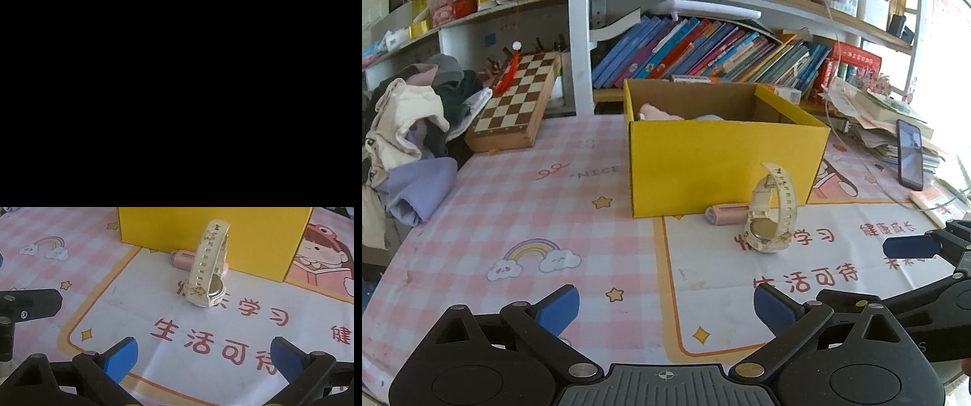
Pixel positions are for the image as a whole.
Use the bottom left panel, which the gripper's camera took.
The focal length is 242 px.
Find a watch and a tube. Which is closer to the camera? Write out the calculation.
Watch: pixel (209, 268), depth: about 21.9 cm
Tube: pixel (183, 257), depth: about 30.0 cm
Compare the depths: 21.9 < 30.0
Closer: watch
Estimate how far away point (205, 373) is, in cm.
20.9
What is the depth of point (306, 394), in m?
0.062
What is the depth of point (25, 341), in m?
0.201
